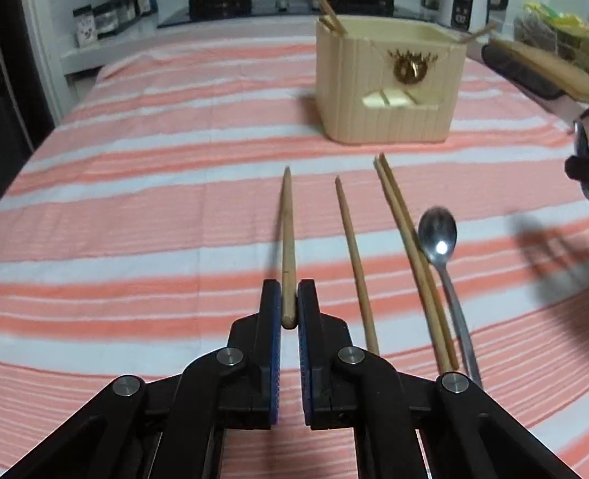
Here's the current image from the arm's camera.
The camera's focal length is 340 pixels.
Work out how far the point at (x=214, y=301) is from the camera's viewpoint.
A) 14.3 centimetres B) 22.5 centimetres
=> B) 22.5 centimetres
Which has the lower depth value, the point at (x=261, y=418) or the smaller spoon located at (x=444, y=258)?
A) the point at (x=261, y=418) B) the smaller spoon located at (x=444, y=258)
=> A) the point at (x=261, y=418)
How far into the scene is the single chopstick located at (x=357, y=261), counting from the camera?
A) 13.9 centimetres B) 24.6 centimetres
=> B) 24.6 centimetres
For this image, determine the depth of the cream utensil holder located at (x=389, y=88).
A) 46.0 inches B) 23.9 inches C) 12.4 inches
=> C) 12.4 inches
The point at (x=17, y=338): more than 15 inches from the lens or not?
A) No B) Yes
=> A) No
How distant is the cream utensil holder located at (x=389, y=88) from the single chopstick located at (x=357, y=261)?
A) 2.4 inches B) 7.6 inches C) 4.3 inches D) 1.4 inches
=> B) 7.6 inches
